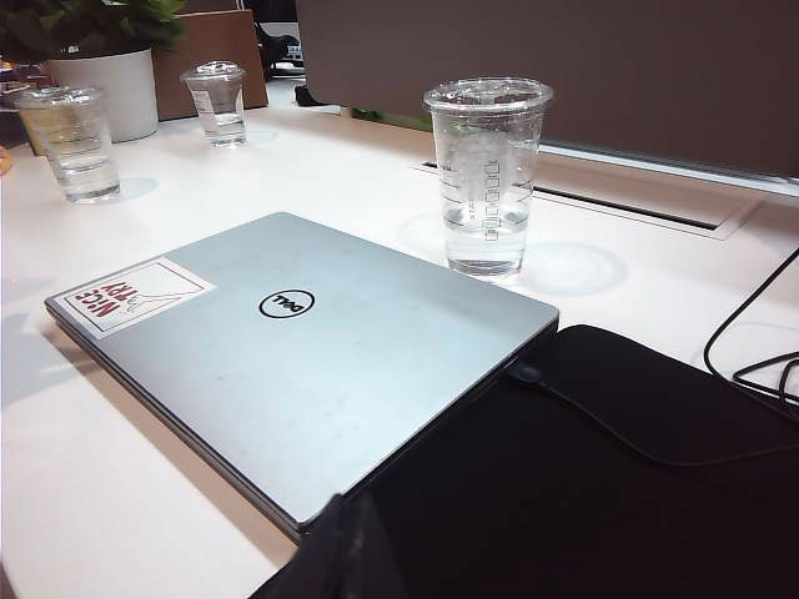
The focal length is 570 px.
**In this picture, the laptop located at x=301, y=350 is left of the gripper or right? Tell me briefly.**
I'm going with left.

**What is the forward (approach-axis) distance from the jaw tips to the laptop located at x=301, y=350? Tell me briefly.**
I'd say 0.226 metres.

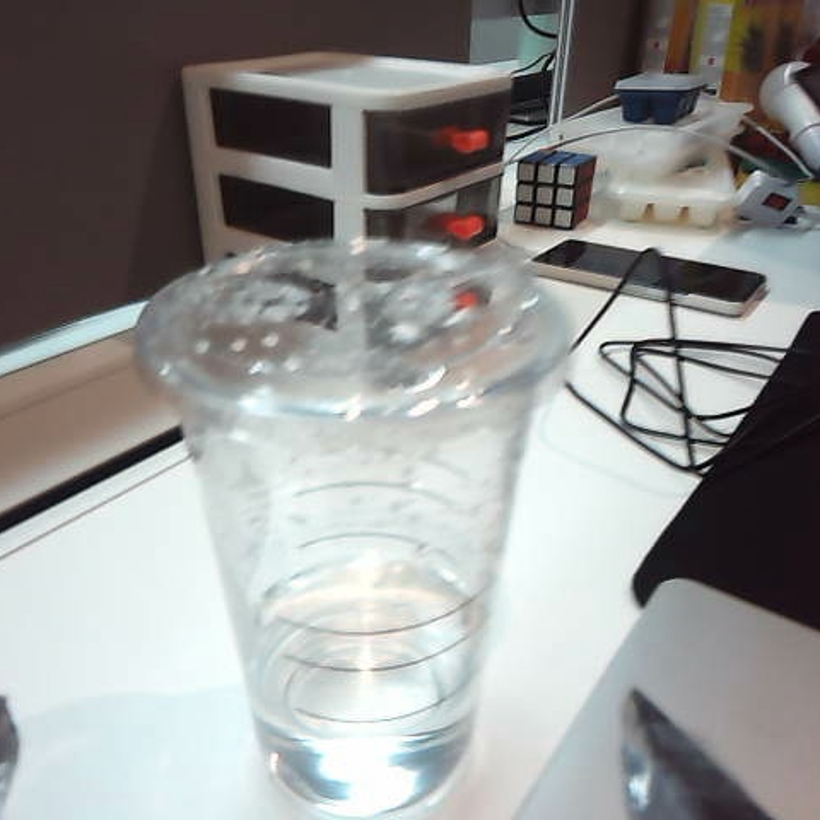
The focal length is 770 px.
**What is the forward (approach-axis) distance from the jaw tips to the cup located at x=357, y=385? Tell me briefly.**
I'd say 0.064 metres.

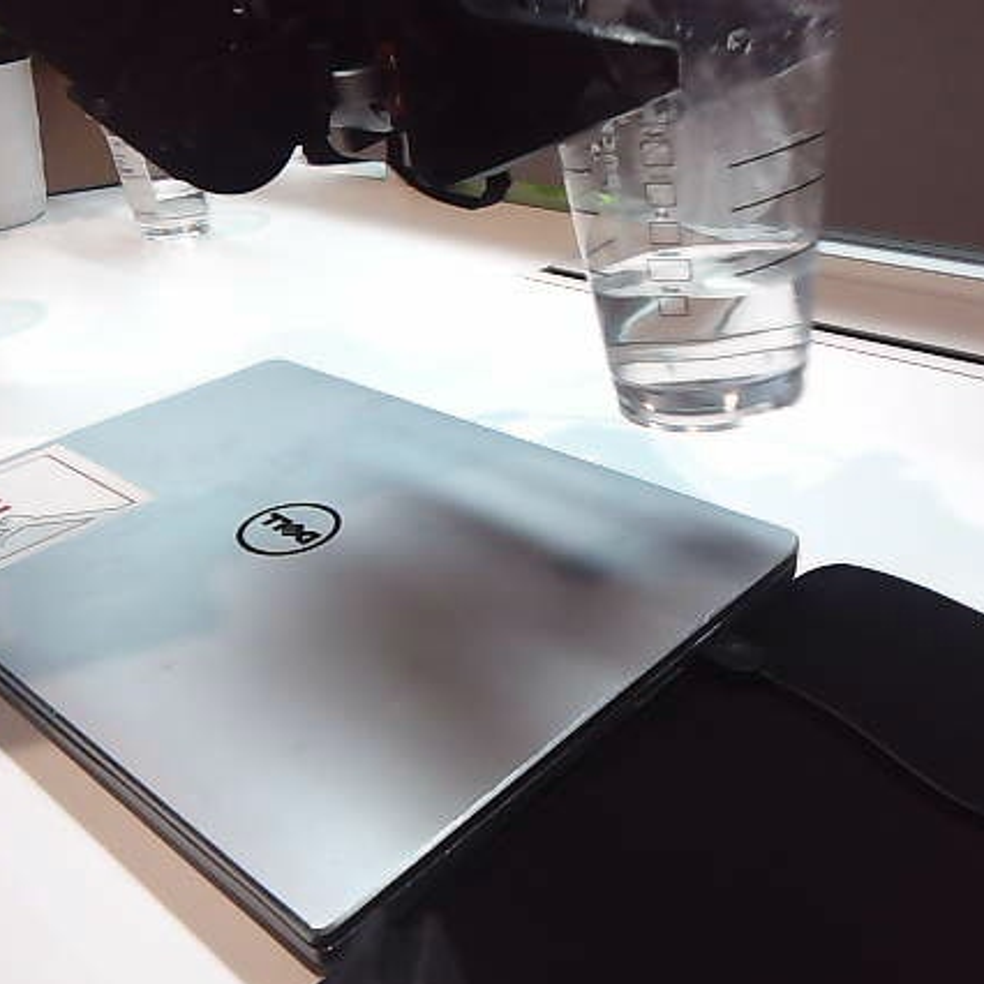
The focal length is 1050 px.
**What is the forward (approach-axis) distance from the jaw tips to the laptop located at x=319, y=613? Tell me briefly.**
I'd say 0.231 metres.

